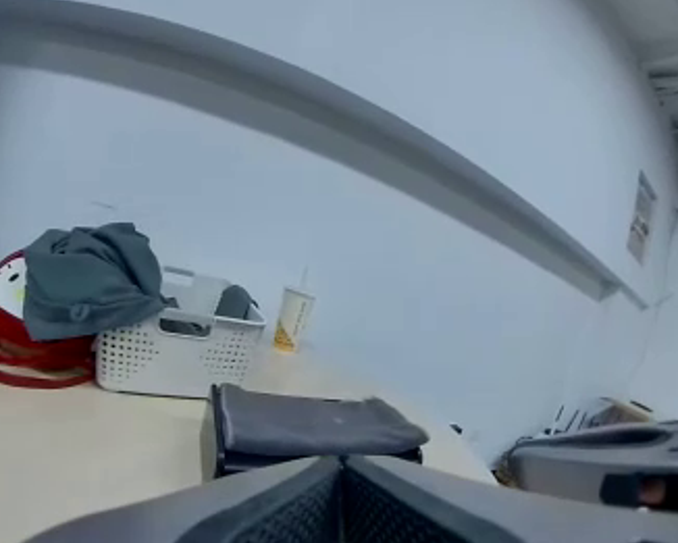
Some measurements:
Out of the spot at x=211, y=296 and the spot at x=94, y=267, the one further from the camera is the spot at x=211, y=296.
The camera's distance to the spot at x=84, y=256 comes out to 32.7 cm.
Looking at the spot at x=358, y=196 and the spot at x=121, y=217, the one further back is the spot at x=358, y=196.
In this image, the depth of the spot at x=408, y=425 is roughly 36.8 cm.
The straight-line distance between the spot at x=94, y=267 and the spot at x=84, y=256 is 2.1 cm.
The estimated depth of the spot at x=448, y=410 from the camera is 134.8 cm.
